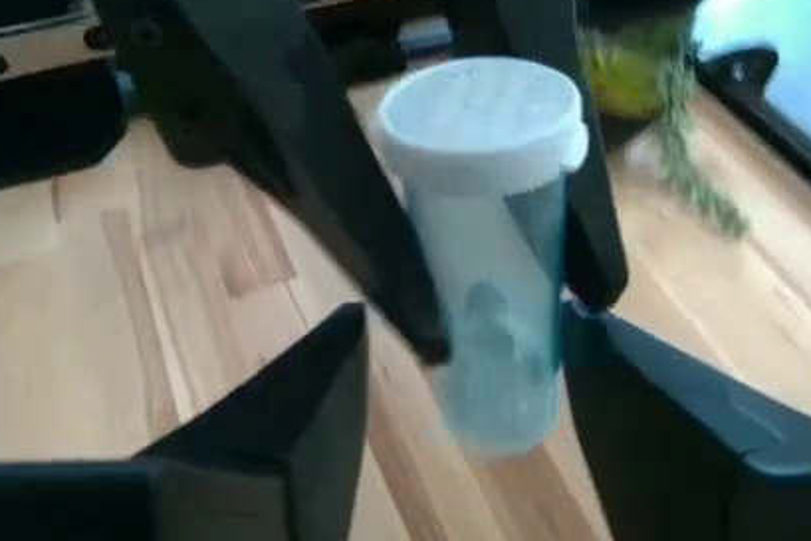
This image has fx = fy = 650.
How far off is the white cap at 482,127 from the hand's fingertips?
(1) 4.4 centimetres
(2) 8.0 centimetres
1
